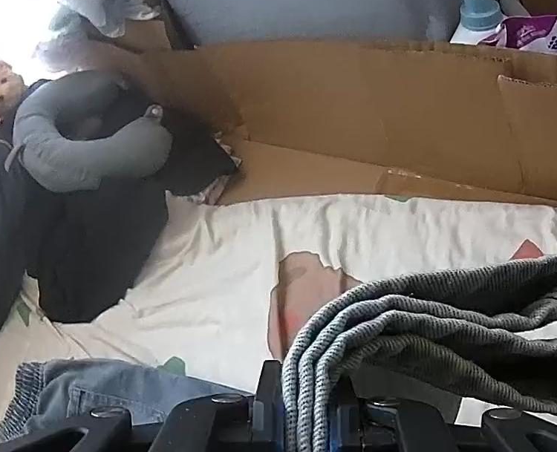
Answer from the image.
Operator: quick q: the bed at (224, 274) farther from cam than point (425, 102)?
A: Yes B: No
Robot: A
Operator: Would point (527, 166) be farther from the viewpoint than point (196, 157)?
A: No B: Yes
Robot: A
Operator: From this vantage point, how far off is point (295, 260)?
A: 126.9 cm B: 77.8 cm C: 47.6 cm
Robot: B
Operator: Let me know the depth of point (272, 349).
A: 172.5 cm B: 110.0 cm C: 270.6 cm D: 70.1 cm
Robot: D
Operator: closer to camera: point (462, 35) or point (107, 273)?
A: point (462, 35) B: point (107, 273)
Robot: A
Operator: how far apart point (272, 349) and point (527, 166)
A: 72.8 cm B: 40.4 cm
Robot: B
Operator: How far do you reckon point (462, 35) is from the bed at (224, 274)?
A: 8.6 cm B: 27.0 cm C: 15.2 cm D: 47.9 cm
Robot: D
